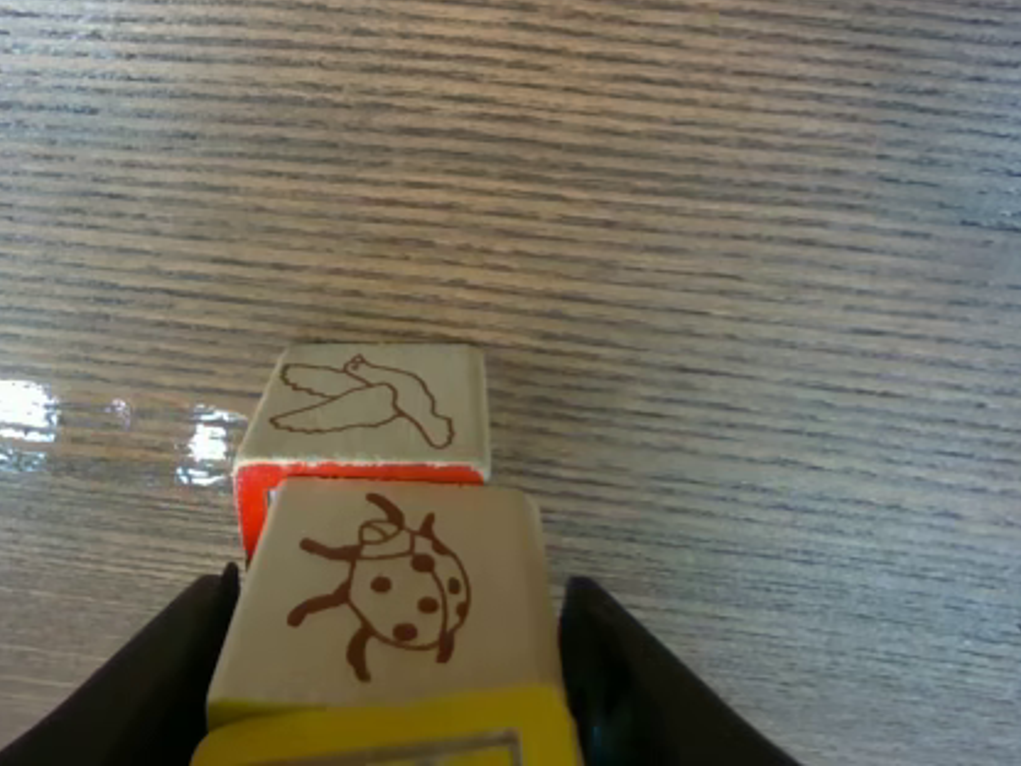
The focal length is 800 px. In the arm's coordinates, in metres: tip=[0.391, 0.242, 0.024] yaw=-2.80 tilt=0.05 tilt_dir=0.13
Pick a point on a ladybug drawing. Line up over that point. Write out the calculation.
Ladybug drawing: pixel (401, 590)
Going straight down, the gripper lands at: (409, 458)
Error right in the image ≈ 0.001 m
Error up in the image ≈ 0.015 m (measured parallel to the ground, though from here the point appears below the landing spot)
Image right, in the arm's axes = (cos(yaw), sin(yaw)) = (cos(-2.80), sin(-2.80)) = (-0.942, -0.335)
Image up, in the arm's axes = (-sin(yaw), cos(yaw)) = (0.335, -0.942)
Move = error right * image right + error up * image up = 0.001 * (-0.942, -0.335) + 0.015 * (0.335, -0.942) = (0.004, -0.014) m
Goal = tip + move = (0.391, 0.242) + (0.004, -0.014) = (0.395, 0.228) m
Length of the move = sqrt(0.004^2 + (-0.014)^2) = 0.015 m
Lined up already (within 0.02 m)? 0.015 < 0.02, so yes
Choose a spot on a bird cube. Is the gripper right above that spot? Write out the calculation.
Bird cube: pixel (374, 408)
Going straight down, the gripper lands at: (409, 458)
Error right in the image ≈ -0.003 m
Error up in the image ≈ 0.020 m
Image right, in the arm's axes = (cos(yaw), sin(yaw)) = (cos(-2.80), sin(-2.80)) = (-0.942, -0.335)
Image up, in the arm's axes = (-sin(yaw), cos(yaw)) = (0.335, -0.942)
Move = error right * image right + error up * image up = -0.003 * (-0.942, -0.335) + 0.020 * (0.335, -0.942) = (0.010, -0.018) m
Goal = tip + move = (0.391, 0.242) + (0.010, -0.018) = (0.401, 0.224) m
Length of the move = sqrt(0.010^2 + (-0.018)^2) = 0.021 m
Lined up (within 0.02 m)? 0.021 >= 0.02, so no
